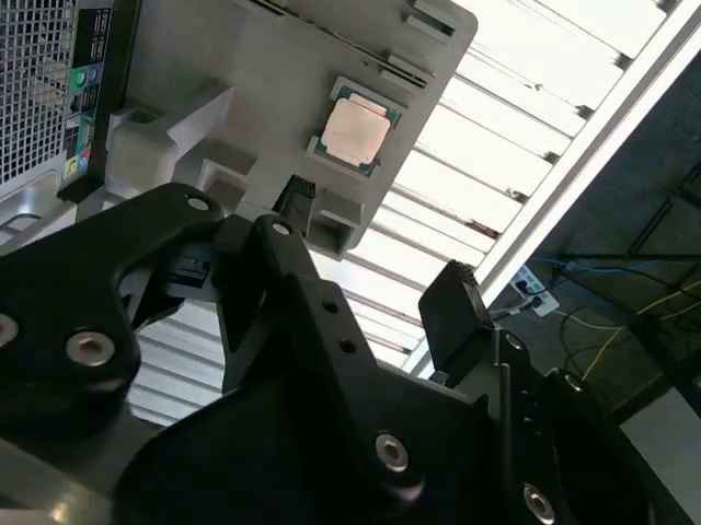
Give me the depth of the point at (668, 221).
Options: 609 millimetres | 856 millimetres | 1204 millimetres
1204 millimetres
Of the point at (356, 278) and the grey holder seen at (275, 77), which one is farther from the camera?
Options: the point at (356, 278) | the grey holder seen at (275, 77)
the point at (356, 278)
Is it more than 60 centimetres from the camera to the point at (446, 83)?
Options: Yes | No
No
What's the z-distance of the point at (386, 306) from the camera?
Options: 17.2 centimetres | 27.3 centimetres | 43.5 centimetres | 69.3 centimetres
43.5 centimetres
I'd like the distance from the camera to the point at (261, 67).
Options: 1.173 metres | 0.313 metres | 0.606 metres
0.313 metres
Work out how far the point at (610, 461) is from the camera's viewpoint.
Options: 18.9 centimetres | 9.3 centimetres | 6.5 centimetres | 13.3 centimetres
9.3 centimetres
